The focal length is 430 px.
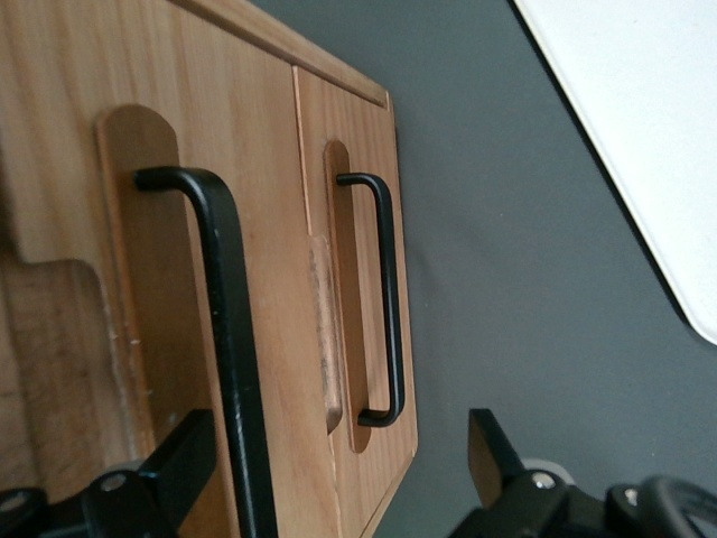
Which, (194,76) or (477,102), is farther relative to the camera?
(477,102)

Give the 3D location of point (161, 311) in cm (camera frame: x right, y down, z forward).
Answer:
(-6.9, 1.4, 14.6)

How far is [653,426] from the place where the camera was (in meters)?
0.346

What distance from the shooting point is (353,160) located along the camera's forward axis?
0.986 ft

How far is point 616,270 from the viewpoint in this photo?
0.339m

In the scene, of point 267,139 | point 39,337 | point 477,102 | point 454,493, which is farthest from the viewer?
point 454,493

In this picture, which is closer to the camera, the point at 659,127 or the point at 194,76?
the point at 194,76

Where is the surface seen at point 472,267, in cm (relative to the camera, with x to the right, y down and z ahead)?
(9.7, -0.2, 38.5)

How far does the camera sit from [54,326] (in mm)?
119

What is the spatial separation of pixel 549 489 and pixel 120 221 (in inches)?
5.49

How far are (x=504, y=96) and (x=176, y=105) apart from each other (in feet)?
0.913

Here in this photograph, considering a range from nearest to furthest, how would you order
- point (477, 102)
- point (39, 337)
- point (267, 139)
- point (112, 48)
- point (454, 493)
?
point (39, 337), point (112, 48), point (267, 139), point (477, 102), point (454, 493)

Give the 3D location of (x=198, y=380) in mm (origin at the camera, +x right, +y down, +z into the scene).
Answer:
(-60, 41, 158)

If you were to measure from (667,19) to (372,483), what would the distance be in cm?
38.9

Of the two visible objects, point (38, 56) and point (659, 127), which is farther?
point (659, 127)

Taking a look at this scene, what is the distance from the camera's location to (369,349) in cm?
30.5

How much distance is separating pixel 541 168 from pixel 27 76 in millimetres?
333

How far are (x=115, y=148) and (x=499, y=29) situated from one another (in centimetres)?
32.0

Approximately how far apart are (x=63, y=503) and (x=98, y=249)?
0.069 m

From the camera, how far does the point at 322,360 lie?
251mm

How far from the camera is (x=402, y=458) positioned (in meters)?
0.376

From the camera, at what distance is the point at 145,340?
0.460 feet

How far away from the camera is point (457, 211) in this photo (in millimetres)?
381
